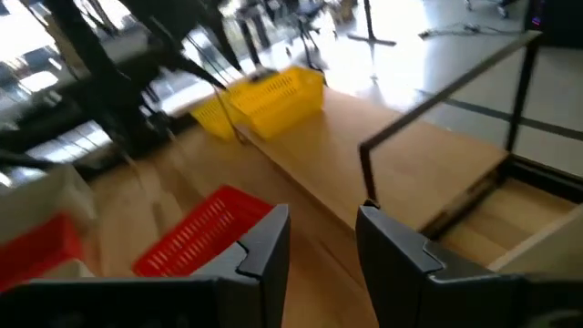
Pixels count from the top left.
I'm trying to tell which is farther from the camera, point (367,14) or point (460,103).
point (367,14)
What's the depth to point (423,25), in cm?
317
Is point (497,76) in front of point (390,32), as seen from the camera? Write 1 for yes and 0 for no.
1
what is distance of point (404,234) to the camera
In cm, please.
8
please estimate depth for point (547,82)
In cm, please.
181
